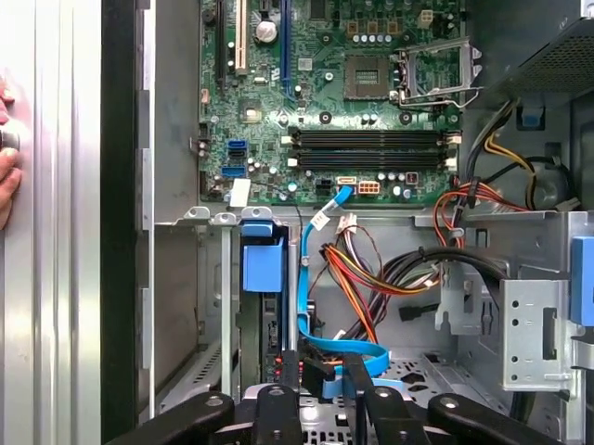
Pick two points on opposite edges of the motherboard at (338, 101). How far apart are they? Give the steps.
Physical size ≈ 24.0 cm
Edges: (198, 100), (457, 103)
Apparent size = √((457 − 198)² + (103 − 100)²) = 259 px
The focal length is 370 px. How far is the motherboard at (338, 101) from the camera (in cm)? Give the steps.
Distance from the camera = focal length × physical size / apparent size = 370 × 24.0 / 259 = 34.3 cm
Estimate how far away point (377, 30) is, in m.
0.34
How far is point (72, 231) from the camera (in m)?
0.38
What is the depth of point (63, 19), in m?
0.37
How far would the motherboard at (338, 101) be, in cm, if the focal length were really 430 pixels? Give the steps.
Distance from the camera = focal length × physical size / apparent size = 430 × 24.0 / 259 = 39.8 cm
